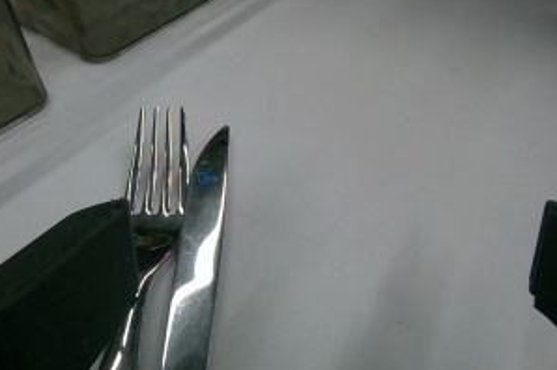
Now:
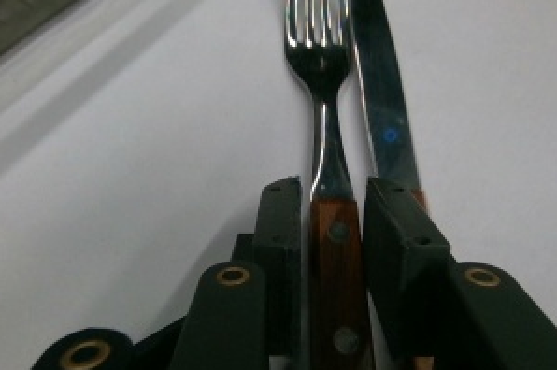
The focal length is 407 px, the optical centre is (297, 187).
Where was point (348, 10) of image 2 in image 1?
[189, 185]
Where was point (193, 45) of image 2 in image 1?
[23, 220]
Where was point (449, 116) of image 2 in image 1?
[268, 299]
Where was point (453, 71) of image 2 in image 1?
[283, 249]
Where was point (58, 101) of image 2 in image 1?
out of view
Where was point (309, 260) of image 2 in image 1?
out of view
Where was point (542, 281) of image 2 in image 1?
out of view
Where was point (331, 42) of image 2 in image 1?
[163, 219]
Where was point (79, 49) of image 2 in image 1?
out of view
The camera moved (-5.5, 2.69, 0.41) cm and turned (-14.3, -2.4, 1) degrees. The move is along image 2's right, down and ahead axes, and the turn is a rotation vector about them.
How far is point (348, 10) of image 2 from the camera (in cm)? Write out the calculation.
Same point in image 1: (189, 185)
Lens distortion: small
Without the rotation = (189, 185) rotated by (14.3, 2.4, -1) degrees = (203, 83)
Shift in x = 203 - 348 = -145 px
Pixels from centre = 203 - 297 = -94 px
Depth = (focal length · move right - pixels from centre · move ahead) / shift = (407 · (-5.5) - (-94) · 0.41) / (-145) = (-2238.5 - (-38.54)) / (-145) = -2199.96 / (-145) = 15.2 cm
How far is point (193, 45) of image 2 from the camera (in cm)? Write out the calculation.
Same point in image 1: (23, 220)
Lens distortion: small
Without the rotation = (23, 220) rotated by (14.3, 2.4, -1) degrees = (44, 123)
Shift in x = 44 - 193 = -149 px
Pixels from centre = 44 - 297 = -253 px
Depth = (focal length · move right - pixels from centre · move ahead) / shift = (407 · (-5.5) - (-253) · 0.41) / (-149) = (-2238.5 - (-103.73)) / (-149) = -2134.77 / (-149) = 14.3 cm
